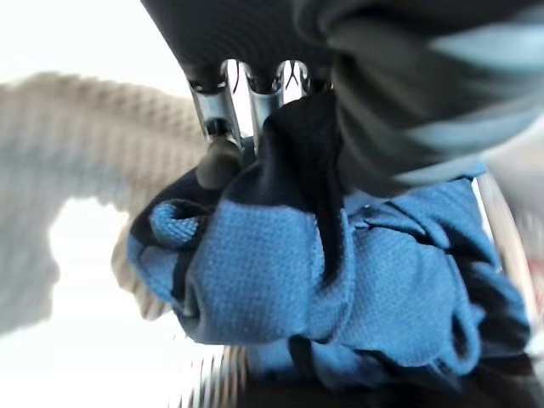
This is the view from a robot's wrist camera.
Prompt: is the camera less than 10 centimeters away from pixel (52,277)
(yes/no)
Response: no

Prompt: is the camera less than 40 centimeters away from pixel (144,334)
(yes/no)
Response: yes

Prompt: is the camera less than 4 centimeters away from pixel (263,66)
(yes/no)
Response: no

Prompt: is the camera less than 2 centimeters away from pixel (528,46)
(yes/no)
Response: no

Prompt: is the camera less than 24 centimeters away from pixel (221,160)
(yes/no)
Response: yes

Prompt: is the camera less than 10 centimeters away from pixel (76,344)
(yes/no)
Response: no

